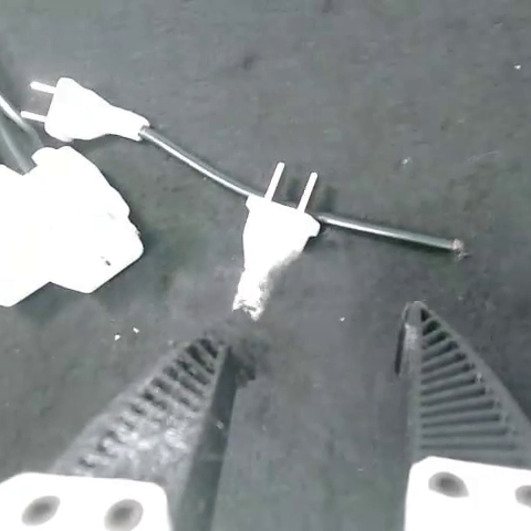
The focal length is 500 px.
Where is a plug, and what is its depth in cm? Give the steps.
Location: (79, 115)
Opposite edges: (70, 141), (95, 93)
Apparent size = sqrt((95 - 70)**2 + (141 - 93)**2) = 54 px
Physical size ~ 2.2 cm
Depth = focal length * physical size / apparent size = 500 * 2.2 / 54 = 20.4 cm
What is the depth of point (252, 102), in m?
0.193
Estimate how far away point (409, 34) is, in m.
0.180
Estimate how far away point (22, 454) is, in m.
0.184
